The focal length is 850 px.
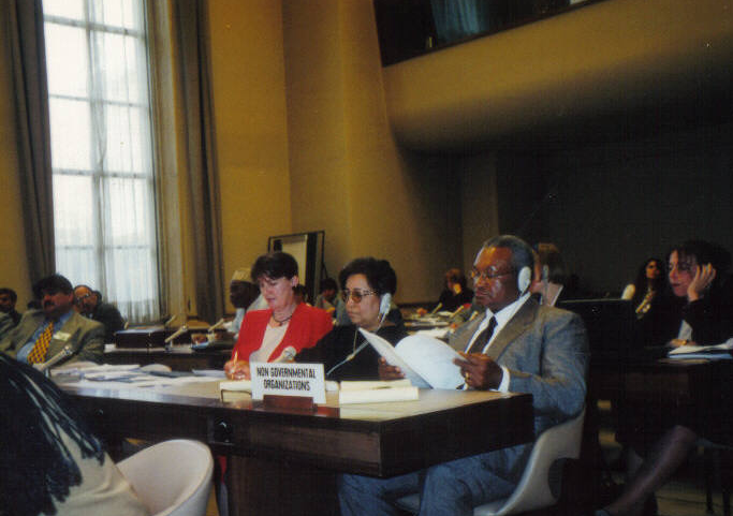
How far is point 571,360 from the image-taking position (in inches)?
90.6

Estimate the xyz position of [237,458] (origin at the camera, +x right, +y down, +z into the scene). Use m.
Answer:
(-0.34, 0.52, 2.22)

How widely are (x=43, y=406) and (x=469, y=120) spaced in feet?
29.7

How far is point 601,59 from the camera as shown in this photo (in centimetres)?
861

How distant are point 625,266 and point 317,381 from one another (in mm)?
9380

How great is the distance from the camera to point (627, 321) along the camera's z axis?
3371mm

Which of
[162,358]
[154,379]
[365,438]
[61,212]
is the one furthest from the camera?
[61,212]

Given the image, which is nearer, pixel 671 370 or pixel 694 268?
pixel 671 370

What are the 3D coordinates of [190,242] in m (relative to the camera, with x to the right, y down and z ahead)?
(-2.20, -0.19, 10.61)

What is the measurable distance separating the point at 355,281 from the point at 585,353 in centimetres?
92

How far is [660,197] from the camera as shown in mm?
10385

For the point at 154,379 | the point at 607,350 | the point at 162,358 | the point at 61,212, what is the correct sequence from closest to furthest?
the point at 154,379
the point at 607,350
the point at 162,358
the point at 61,212

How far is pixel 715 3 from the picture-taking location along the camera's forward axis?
7697 millimetres

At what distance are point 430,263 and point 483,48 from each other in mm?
3107

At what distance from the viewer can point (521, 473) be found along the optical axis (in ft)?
7.21

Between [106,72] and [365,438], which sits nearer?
[365,438]

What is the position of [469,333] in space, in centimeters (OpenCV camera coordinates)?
(33, 24, 271)

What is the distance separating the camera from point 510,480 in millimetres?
2197

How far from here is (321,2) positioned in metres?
10.6

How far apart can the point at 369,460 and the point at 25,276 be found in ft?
27.3

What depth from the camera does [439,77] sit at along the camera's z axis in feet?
32.9

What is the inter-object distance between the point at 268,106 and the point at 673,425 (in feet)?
29.0
